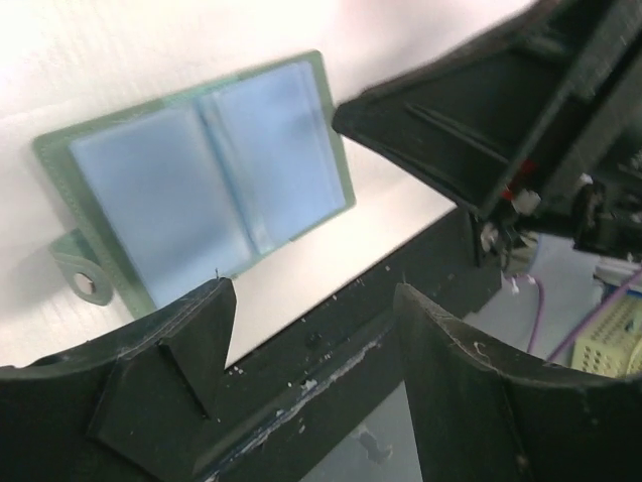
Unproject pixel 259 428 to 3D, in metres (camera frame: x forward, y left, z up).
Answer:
(0.276, 0.044, -0.132)

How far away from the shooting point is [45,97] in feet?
0.532

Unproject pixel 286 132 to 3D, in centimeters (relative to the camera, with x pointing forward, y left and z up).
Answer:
(22.9, 2.0, 6.3)

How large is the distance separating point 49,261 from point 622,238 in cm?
40.6

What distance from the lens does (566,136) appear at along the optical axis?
14.7 cm

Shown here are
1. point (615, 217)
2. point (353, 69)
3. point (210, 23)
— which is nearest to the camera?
point (210, 23)

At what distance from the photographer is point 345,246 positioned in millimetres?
287

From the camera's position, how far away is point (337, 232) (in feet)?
0.916

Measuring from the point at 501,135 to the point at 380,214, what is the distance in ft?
0.510

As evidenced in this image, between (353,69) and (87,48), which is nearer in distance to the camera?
(87,48)

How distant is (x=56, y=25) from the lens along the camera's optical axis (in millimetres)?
159

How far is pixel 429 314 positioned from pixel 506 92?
0.092 meters

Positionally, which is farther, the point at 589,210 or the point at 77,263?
the point at 589,210

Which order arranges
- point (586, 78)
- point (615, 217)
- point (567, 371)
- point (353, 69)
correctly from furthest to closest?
point (615, 217) → point (353, 69) → point (586, 78) → point (567, 371)

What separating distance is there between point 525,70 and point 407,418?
0.348m

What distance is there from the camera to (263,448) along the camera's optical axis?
0.915ft

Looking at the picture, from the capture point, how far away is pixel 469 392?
71 millimetres

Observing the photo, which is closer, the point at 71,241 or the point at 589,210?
the point at 71,241

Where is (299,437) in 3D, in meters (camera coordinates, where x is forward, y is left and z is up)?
(0.301, 0.017, -0.151)

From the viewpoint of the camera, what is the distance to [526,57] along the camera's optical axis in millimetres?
135

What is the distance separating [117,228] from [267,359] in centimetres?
13.2

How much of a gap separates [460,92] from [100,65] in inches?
6.01

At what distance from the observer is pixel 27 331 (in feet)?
0.583
